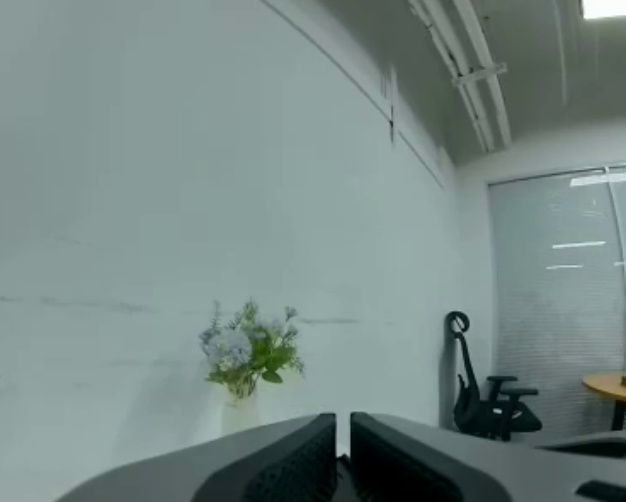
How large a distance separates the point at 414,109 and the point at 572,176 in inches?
60.23

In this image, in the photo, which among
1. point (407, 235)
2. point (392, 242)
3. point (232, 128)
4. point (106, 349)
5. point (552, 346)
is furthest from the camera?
point (552, 346)

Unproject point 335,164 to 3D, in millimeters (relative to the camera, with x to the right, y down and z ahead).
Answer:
(75, -301, 881)

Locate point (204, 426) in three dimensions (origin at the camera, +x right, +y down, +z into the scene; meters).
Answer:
(-0.233, 0.349, 0.439)

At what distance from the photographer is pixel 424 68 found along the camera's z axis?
198.0 centimetres

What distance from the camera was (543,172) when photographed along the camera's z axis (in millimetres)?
1725

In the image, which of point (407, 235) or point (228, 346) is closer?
point (228, 346)

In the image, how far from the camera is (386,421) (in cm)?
8.2

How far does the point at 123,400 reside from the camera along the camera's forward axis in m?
0.35

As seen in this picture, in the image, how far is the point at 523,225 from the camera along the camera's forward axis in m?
1.80

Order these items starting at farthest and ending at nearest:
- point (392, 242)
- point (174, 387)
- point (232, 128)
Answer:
point (392, 242) → point (232, 128) → point (174, 387)

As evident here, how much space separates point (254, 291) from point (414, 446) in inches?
21.72

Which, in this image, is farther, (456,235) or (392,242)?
(456,235)

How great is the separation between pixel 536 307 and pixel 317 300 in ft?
6.58

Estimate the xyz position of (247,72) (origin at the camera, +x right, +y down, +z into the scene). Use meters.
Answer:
(-0.184, -0.490, 0.650)

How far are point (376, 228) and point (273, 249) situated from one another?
0.53 meters

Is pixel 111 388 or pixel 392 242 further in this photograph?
pixel 392 242

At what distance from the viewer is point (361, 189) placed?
0.98 meters

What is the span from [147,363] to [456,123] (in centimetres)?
304.0

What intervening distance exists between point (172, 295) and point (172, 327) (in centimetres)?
6.0

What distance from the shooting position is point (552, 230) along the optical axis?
163.4 centimetres

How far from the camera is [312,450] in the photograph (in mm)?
75

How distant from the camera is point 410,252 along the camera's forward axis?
124.7 cm
